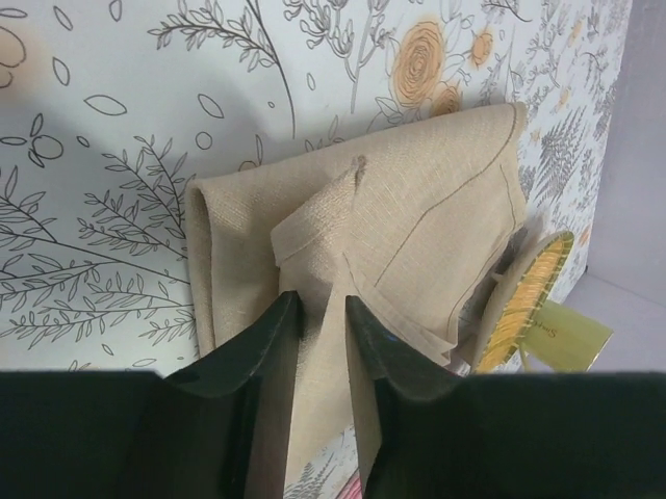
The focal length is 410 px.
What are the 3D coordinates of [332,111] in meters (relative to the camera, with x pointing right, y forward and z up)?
(0.003, 0.170, 0.059)

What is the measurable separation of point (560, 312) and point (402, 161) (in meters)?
0.455

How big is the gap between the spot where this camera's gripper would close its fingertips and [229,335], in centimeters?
4.1

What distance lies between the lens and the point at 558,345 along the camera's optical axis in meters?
0.511

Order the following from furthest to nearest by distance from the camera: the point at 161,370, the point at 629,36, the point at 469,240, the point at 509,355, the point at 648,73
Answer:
1. the point at 509,355
2. the point at 648,73
3. the point at 629,36
4. the point at 469,240
5. the point at 161,370

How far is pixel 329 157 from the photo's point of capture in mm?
157

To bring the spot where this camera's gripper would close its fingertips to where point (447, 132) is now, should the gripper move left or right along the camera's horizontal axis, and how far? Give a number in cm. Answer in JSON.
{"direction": "right", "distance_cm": 6.3}

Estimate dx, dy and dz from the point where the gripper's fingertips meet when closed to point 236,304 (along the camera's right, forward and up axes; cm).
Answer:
(-3.2, 0.5, -0.1)

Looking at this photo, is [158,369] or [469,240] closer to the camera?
[158,369]

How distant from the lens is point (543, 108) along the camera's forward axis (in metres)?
0.323

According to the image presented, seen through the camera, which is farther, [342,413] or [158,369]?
[342,413]

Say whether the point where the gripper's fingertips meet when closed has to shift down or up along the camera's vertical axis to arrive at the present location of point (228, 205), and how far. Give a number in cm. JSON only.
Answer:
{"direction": "up", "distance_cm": 3.3}

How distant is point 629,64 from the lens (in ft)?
1.376

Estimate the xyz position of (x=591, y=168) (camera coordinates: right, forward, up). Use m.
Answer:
(0.343, 0.520, 0.109)

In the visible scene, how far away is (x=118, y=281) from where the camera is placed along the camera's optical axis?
13.8 centimetres

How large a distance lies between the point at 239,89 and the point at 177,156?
0.031 metres

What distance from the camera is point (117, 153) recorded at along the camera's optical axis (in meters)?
0.119

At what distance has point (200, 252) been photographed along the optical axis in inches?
5.81

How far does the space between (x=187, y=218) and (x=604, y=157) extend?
614 millimetres

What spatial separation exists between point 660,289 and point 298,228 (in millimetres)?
918

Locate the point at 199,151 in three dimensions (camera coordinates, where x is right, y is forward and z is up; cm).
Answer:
(-4.2, 13.7, 3.4)

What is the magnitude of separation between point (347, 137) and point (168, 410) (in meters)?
0.161

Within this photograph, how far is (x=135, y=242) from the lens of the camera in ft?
0.447

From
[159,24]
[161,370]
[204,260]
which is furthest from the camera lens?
[161,370]

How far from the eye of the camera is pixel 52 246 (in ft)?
0.389

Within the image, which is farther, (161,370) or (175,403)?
(161,370)
